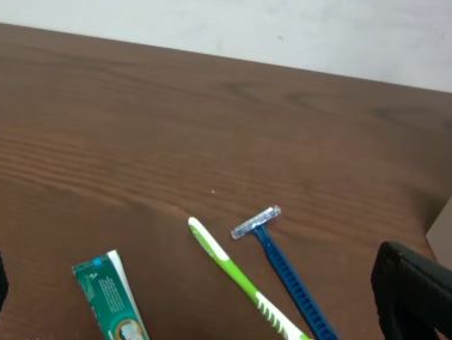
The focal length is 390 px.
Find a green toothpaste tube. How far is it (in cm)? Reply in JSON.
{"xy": [101, 275], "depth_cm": 26.4}
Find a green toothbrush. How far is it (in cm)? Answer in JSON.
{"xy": [281, 323], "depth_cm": 24.5}
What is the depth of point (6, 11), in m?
0.644
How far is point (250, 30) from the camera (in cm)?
58.2
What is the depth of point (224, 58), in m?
0.612
